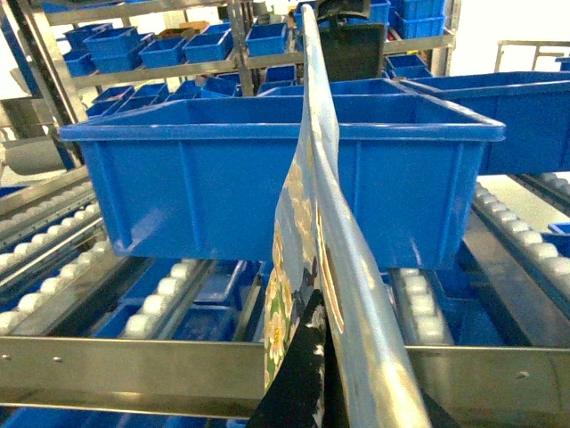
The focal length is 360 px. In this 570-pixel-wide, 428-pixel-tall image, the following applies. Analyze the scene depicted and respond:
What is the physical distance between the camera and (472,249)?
1.504ft

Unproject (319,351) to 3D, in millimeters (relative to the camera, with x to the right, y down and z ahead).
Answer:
(5, 26, 72)

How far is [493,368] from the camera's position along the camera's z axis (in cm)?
29.1

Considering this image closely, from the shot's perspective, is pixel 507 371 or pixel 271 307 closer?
pixel 271 307

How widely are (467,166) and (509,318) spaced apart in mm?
162

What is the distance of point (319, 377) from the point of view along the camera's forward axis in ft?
0.220

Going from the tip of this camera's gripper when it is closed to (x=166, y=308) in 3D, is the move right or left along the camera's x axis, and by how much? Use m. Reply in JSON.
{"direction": "left", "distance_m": 0.163}

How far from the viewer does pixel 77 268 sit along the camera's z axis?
52.0 centimetres

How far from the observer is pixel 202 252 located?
0.479m

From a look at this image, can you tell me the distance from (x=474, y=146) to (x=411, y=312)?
18.4 cm

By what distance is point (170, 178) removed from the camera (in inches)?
17.21

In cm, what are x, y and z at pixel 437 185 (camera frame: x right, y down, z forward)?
(15.6, -4.1, 39.6)

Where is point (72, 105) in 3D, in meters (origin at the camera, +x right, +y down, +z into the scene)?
(-0.628, -0.327, 1.002)

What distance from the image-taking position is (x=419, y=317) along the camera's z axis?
1.209 feet

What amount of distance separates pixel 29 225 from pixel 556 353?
935 mm

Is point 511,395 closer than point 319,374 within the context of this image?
No

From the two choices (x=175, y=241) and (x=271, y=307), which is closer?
(x=271, y=307)

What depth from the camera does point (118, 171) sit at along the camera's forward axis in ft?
1.451

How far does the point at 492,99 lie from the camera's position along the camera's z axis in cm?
67.6

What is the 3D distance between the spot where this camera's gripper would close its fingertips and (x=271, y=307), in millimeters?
111

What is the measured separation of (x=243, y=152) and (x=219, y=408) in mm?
262

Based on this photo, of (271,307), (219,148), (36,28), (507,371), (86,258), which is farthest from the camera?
(36,28)

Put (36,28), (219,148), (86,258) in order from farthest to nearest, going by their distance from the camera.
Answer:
1. (36,28)
2. (86,258)
3. (219,148)

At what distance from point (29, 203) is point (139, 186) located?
23.89 inches

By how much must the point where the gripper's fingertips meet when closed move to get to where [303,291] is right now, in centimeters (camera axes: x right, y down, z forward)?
(-0.6, 0.1, 2.1)

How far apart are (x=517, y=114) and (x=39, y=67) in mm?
1146

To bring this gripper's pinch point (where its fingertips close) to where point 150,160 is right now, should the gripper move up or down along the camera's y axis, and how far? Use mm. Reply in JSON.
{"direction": "up", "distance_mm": 97}
